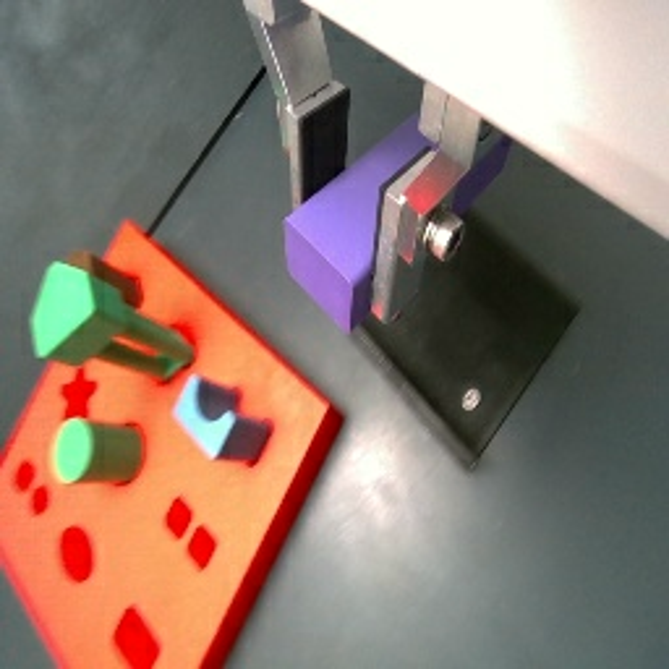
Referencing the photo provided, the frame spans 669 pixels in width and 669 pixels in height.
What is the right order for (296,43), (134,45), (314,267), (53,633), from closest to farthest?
1. (296,43)
2. (314,267)
3. (53,633)
4. (134,45)

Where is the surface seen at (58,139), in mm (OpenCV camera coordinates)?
(-241, -134, 365)

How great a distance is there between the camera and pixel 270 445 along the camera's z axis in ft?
0.929

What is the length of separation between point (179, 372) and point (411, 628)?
0.721ft

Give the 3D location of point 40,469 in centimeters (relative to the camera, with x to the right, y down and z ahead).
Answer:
(-23.9, 8.3, 33.9)

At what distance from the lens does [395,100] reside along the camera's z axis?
359mm

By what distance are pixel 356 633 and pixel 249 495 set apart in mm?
108

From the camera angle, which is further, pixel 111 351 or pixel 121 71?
pixel 121 71

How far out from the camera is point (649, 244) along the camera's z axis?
28.1 cm

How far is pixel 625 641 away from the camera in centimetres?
24.6

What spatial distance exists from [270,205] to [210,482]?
0.193m

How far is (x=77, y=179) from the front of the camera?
377 millimetres

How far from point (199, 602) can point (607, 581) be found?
264 mm

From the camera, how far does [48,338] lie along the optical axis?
0.224m

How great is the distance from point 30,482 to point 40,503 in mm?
23

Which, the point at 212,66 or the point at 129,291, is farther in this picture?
the point at 212,66

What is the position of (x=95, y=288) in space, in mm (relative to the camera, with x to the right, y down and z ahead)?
(-129, -20, 227)

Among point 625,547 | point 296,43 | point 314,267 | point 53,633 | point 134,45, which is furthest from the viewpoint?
point 134,45

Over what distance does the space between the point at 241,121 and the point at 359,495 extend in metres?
0.290

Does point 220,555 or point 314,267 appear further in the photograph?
point 220,555

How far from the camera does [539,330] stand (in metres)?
0.274

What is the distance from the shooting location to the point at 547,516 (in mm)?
270

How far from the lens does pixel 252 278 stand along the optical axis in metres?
0.370
